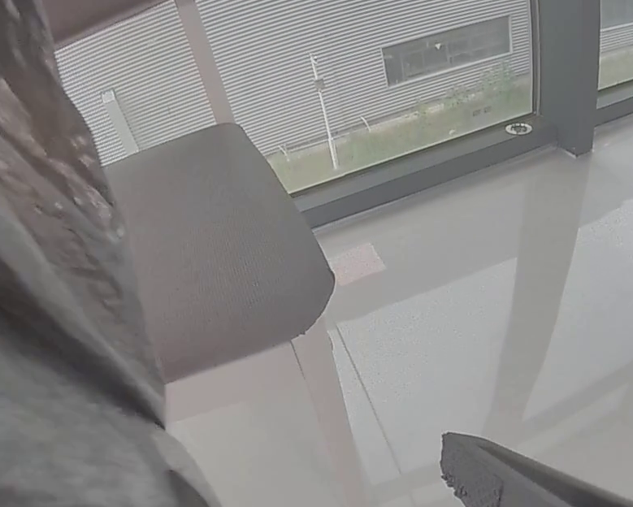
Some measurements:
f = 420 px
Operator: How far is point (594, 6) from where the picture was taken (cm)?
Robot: about 81.6 centimetres
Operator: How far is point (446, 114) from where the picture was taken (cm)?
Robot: about 105.6 centimetres
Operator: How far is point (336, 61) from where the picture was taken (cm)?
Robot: about 89.8 centimetres
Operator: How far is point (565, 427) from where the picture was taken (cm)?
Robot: about 55.6 centimetres
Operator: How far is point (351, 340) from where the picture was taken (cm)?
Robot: about 75.7 centimetres
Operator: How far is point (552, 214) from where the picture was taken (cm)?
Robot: about 90.0 centimetres
